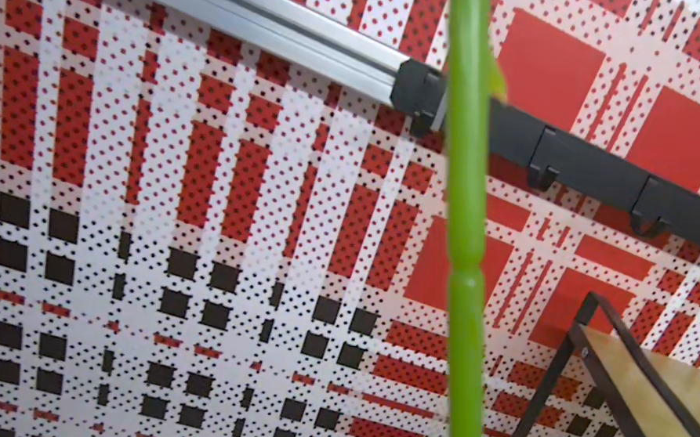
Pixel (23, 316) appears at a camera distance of 457 millimeters.
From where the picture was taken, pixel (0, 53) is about 390 millimeters away.
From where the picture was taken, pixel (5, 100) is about 400 millimeters away.
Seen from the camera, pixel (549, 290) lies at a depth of 410 millimeters.
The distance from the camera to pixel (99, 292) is 446 millimeters.
